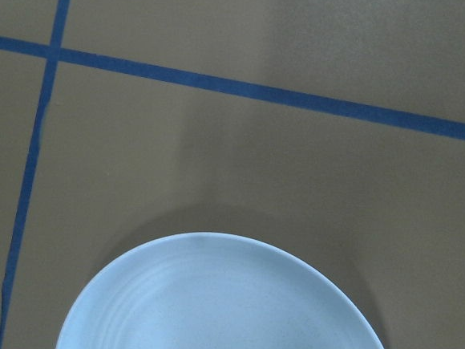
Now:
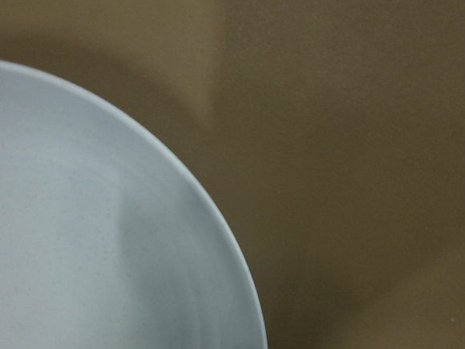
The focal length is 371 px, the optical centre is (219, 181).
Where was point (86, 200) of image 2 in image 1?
[275, 311]
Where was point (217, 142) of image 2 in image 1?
[359, 281]
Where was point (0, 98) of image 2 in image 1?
[239, 252]
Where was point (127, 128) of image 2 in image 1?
[319, 279]
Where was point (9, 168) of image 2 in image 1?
[227, 287]
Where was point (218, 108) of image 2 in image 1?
[361, 261]
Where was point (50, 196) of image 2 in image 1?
[252, 306]
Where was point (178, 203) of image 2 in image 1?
[342, 323]
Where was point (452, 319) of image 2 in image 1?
out of view
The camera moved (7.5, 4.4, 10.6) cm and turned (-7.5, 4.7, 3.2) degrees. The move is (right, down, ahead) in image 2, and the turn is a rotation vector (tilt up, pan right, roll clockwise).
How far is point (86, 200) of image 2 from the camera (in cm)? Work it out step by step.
Same point in image 1: (275, 311)
Lens distortion: small
Without the rotation = (275, 311) rotated by (7.5, -4.7, -3.2) degrees = (248, 255)
Parallax in x = 248 - 86 = 162 px
Pixels from centre = 248 - 219 = 29 px
Depth = (focal length * move right - pixels from centre * move ahead) / parallax = (371 * 7.5 - 29 * 10.6) / 162 = (2782.5 - 307.4) / 162 = 2475.1 / 162 = 15.3 cm
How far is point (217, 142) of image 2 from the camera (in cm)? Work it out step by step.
Same point in image 1: (359, 281)
Lens distortion: small
Without the rotation = (359, 281) rotated by (7.5, -4.7, -3.2) degrees = (326, 222)
Parallax in x = 326 - 217 = 109 px
Pixels from centre = 326 - 219 = 107 px
Depth = (focal length * move right - pixels from centre * move ahead) / parallax = (371 * 7.5 - 107 * 10.6) / 109 = (2782.5 - 1134.2) / 109 = 1648.3 / 109 = 15.1 cm
